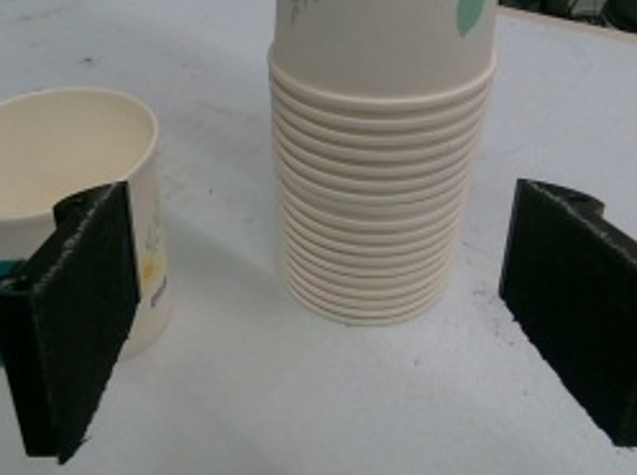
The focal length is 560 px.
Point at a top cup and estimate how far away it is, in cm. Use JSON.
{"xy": [387, 3], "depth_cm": 13.9}
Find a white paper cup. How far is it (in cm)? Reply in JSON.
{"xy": [60, 141], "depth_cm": 20.2}
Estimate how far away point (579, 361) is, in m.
0.089
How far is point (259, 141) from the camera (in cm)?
31.4
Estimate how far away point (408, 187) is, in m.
0.173
